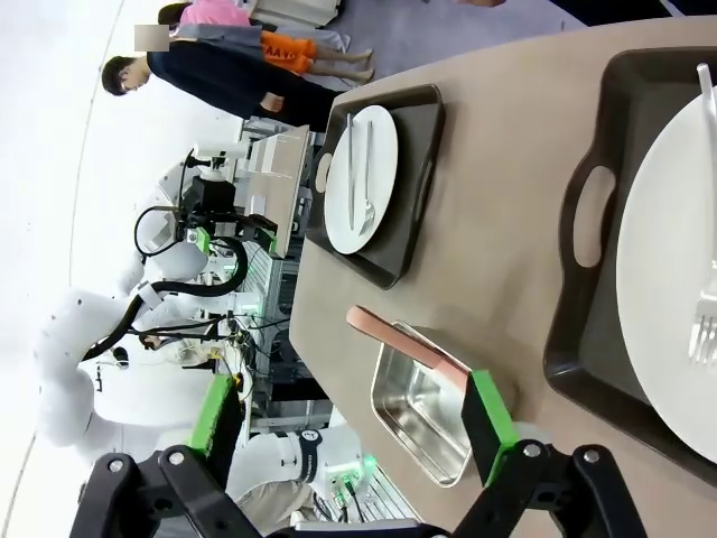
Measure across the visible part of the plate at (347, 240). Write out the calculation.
Physical size ≈ 25.4 cm
Edges: (344, 254), (377, 106)
Apparent size = √((377 - 344)² + (254 - 106)²) = 152 px
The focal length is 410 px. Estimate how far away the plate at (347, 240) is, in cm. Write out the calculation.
Distance = focal length · physical size / apparent size = 410 · 25.4 / 152 = 68.5 cm
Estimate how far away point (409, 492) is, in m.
0.488
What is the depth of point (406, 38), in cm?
220.5
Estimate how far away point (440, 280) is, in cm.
48.9
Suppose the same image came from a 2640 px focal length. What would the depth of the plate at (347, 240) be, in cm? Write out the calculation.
Distance = focal length · physical size / apparent size = 2640 · 25.4 / 152 = 441.2 cm
